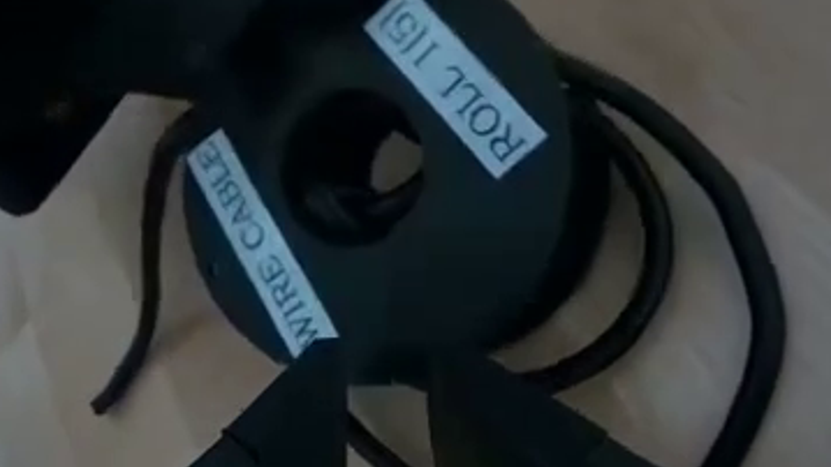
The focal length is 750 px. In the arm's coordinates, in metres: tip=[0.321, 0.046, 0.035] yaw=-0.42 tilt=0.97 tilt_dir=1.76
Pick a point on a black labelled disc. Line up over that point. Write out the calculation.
Black labelled disc: at (443, 260)
Spot straight below the gripper: (414, 372)
Offset right in the image ≈ 0.007 m
Offset up in the image ≈ 0.015 m
Image right, in the arm's axes = (cos(yaw), sin(yaw)) = (cos(-0.42), sin(-0.42)) = (0.913, -0.408)
Image up, in the arm's axes = (-sin(yaw), cos(yaw)) = (0.408, 0.913)
Move = offset right · image right + offset up · image up = 0.007 · (0.913, -0.408) + 0.015 · (0.408, 0.913) = (0.013, 0.011) m
Goal = tip + move = (0.321, 0.046) + (0.013, 0.011) = (0.334, 0.057) m
Length of the move = √(0.013² + 0.011²) = 0.017 m
Lined up already (within 0.02 m)? 0.017 < 0.02, so yes
